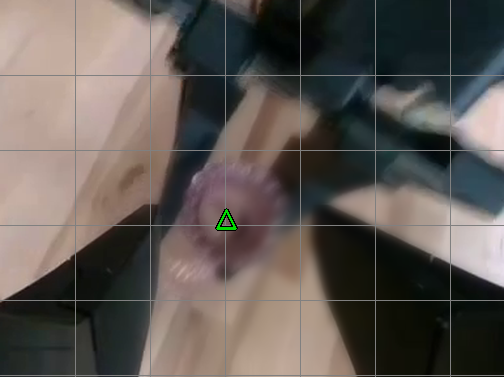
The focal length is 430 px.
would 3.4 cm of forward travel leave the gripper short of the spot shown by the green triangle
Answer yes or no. Yes.
